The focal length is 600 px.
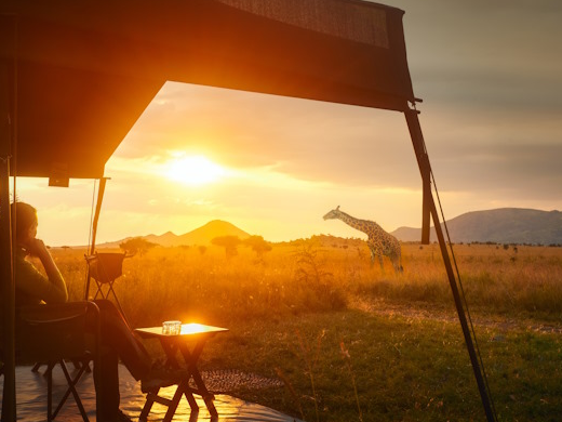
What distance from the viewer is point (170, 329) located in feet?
13.1

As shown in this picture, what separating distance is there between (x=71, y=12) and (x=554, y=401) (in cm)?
426

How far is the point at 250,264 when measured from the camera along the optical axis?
18.1 m

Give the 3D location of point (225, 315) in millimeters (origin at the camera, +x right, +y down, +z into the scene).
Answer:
(-816, 1528, 8753)

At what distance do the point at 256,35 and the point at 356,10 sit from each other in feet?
2.48

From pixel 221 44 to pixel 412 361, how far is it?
3977mm

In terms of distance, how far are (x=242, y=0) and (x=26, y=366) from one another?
14.1ft

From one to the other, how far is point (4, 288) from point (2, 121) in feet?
2.43

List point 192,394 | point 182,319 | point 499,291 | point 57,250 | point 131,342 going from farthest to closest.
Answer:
point 57,250, point 499,291, point 182,319, point 192,394, point 131,342

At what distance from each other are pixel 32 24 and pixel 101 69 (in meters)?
0.35

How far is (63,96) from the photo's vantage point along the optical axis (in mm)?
4908

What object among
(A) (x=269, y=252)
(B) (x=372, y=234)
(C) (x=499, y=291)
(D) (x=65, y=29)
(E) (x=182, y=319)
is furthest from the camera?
(A) (x=269, y=252)

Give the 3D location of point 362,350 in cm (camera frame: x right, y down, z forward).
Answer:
(87, 148, 640)

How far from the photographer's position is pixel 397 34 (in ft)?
12.0

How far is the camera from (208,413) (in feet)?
13.4

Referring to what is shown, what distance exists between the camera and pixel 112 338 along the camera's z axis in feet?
12.0

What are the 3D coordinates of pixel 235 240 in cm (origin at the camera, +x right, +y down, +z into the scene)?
(-234, 152, 3051)

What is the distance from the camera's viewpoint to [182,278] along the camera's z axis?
10.3 metres

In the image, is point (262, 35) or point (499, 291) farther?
point (499, 291)

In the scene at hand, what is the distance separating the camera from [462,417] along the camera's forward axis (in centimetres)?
410

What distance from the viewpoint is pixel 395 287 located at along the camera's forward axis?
1236 cm

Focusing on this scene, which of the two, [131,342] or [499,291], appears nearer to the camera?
[131,342]

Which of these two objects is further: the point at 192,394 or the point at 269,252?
the point at 269,252
